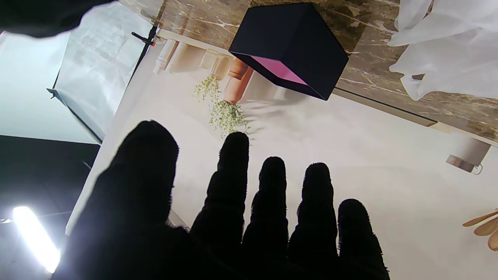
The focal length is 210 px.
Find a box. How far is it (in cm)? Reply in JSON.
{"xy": [290, 50], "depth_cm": 25.5}
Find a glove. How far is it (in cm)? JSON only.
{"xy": [447, 58], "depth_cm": 19.5}
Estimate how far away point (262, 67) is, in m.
0.39
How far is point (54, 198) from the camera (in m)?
2.26
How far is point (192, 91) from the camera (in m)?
0.87
